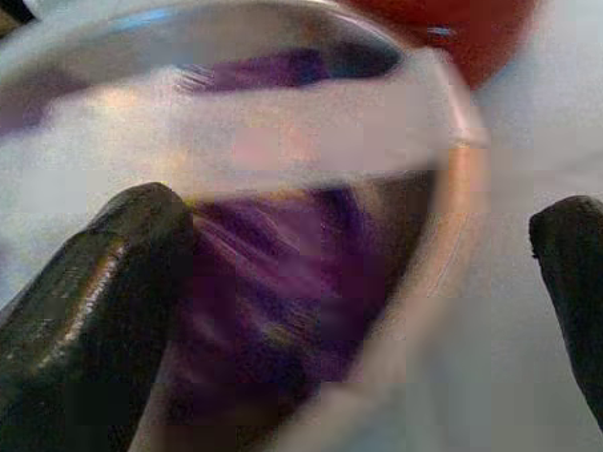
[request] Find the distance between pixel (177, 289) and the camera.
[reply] about 7.6 centimeters
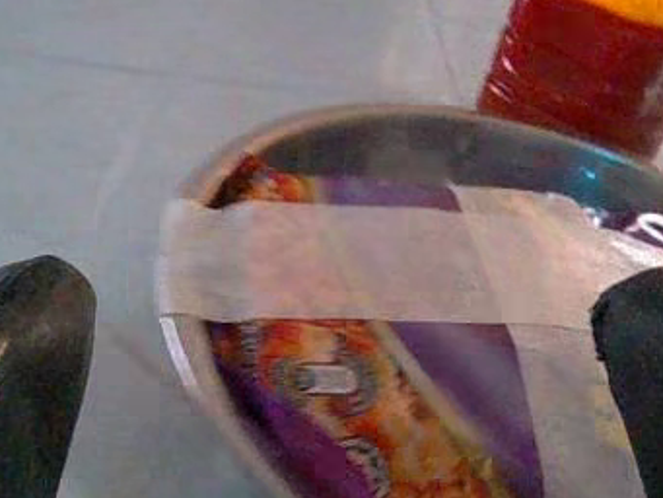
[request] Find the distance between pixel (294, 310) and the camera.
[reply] about 15.3 centimeters
